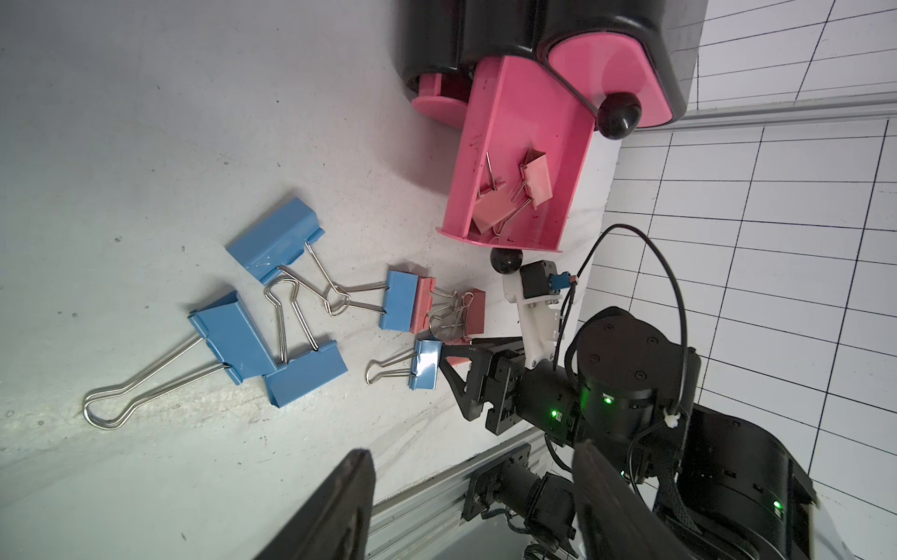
Does a rightward nudge carry the black knob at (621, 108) away from the centre or toward the centre of the image?
Away from the centre
Which sideways error, left or right from the camera's view, does the black knob have when the gripper is the reference?
Right
